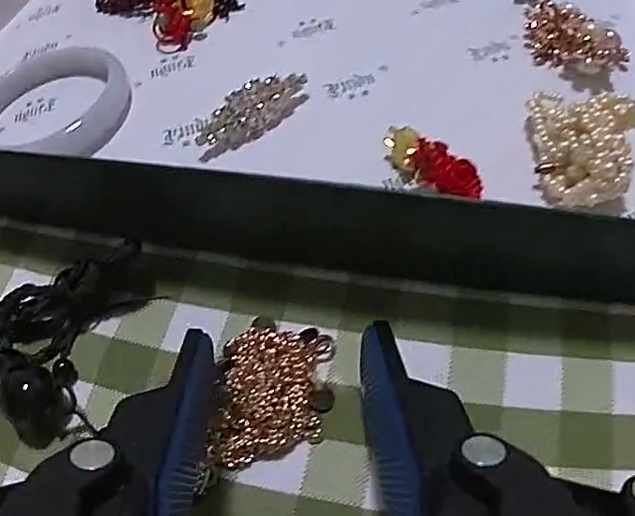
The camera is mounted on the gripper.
Between point (135, 98) and the dark green tray at (303, 234), which is at greater depth?
A) the dark green tray at (303, 234)
B) point (135, 98)
B)
Need depth of point (117, 72) from the camera.
A) 9.5cm
B) 19.9cm
B)
For this image, determine the depth of point (499, 124).
A) 18.2cm
B) 38.1cm
A)
Which has more distance from the camera: point (279, 207) or point (67, 18)?
A) point (67, 18)
B) point (279, 207)
A)
How much is the distance from point (67, 18) to point (499, 124)?
A) 21.3cm
B) 12.1cm
A)
Depth to point (168, 446), please.
A) 18.0cm
B) 8.3cm
B)
How far off is point (9, 71) from whoever took this picture?
A) 20.9cm
B) 42.0cm
A)
